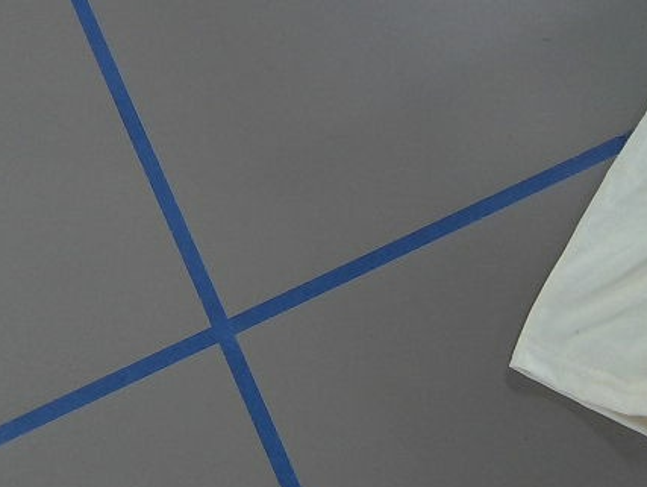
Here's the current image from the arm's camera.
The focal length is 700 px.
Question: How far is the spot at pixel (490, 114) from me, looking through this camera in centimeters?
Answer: 43.4 cm.

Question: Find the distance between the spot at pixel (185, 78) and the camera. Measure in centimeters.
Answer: 43.8 cm.

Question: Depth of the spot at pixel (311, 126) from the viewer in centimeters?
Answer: 43.2 cm.

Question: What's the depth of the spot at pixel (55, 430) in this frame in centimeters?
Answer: 39.0 cm.

